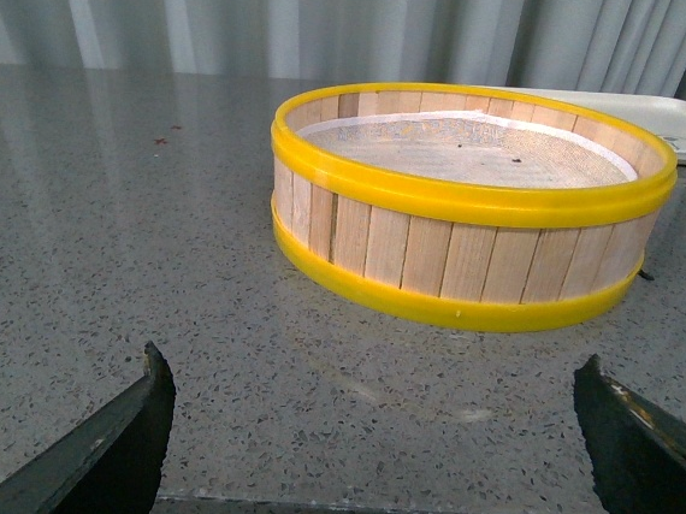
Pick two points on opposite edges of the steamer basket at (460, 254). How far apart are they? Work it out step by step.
True span ≈ 18.6 cm
Edges: (275, 186), (651, 228)
Span in the image = √((651 − 275)² + (228 − 186)²) = 378 px
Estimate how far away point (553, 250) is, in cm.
20.2
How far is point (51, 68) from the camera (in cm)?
76.3
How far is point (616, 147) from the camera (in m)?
0.304
